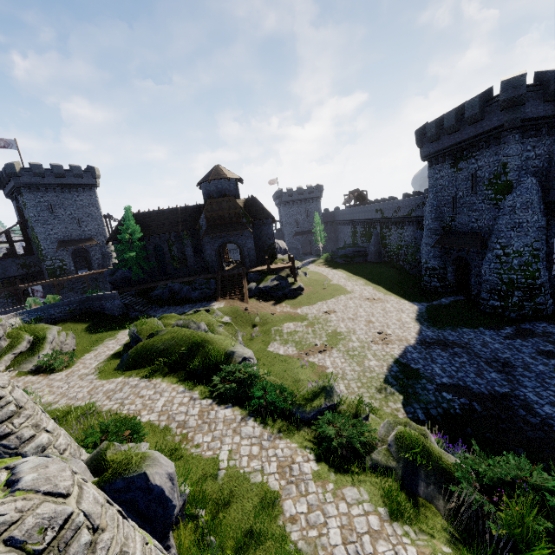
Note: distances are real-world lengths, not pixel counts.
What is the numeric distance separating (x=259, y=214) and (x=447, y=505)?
1354 inches

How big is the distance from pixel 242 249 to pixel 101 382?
919 inches

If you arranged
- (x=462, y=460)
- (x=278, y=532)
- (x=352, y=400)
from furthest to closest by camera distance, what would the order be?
(x=352, y=400)
(x=462, y=460)
(x=278, y=532)

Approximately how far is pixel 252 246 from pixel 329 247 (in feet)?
133

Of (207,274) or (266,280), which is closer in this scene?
(266,280)

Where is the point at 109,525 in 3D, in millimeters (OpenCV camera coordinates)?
(-1964, 2908, 3248)

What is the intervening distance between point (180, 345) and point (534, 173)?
90.3ft

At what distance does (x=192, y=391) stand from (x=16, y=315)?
23.9 metres

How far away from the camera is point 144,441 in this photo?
8.64 m

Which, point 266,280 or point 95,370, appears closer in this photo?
point 95,370

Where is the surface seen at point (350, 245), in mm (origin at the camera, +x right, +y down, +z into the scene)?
(14589, -6302, 55250)

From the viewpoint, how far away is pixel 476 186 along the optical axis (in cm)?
2366

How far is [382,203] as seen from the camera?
45.8 meters

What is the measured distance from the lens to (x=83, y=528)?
115 inches

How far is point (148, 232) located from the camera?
36.2 metres

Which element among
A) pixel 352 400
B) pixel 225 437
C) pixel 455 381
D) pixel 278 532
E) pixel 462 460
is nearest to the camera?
pixel 278 532

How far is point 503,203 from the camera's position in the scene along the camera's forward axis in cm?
2139

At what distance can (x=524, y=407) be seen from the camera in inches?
496

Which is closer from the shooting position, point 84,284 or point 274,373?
point 274,373

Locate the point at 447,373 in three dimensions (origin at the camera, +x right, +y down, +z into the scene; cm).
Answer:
(940, 529, 1531)

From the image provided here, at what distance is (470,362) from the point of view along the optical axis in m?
16.2

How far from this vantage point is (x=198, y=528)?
663 cm

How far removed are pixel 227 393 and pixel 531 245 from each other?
23.7 meters
